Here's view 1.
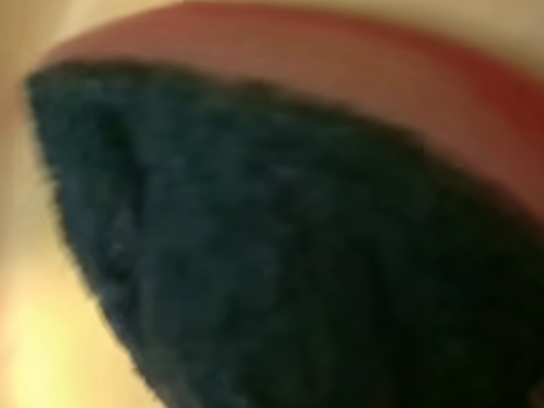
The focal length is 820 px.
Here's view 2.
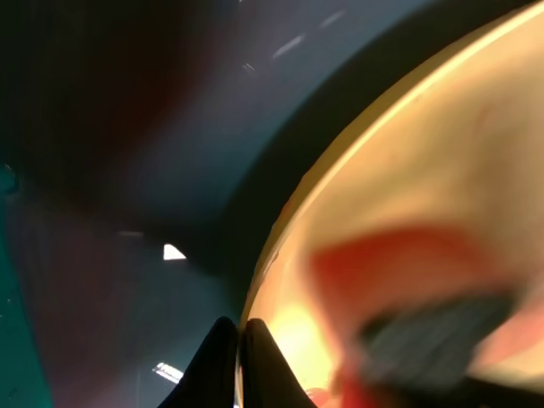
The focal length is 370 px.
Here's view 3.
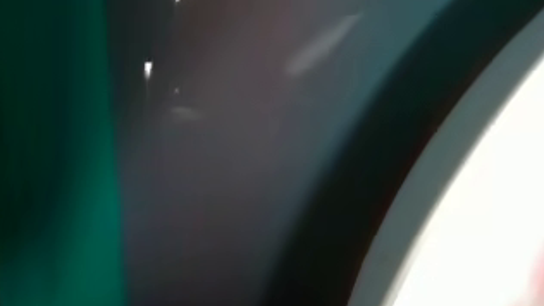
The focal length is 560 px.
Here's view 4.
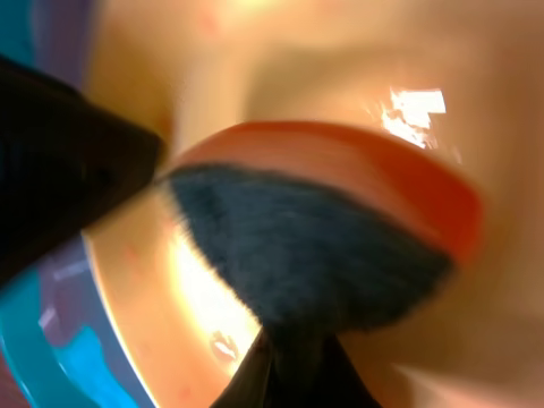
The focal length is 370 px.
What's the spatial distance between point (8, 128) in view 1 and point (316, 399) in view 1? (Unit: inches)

Approximately 2.1 inches

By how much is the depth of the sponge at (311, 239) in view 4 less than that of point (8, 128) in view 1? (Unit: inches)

0.9 inches

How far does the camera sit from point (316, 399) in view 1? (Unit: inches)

Approximately 3.0 inches

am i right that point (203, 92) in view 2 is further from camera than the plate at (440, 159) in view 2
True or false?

False

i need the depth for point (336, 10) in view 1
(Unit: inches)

Approximately 3.3 inches

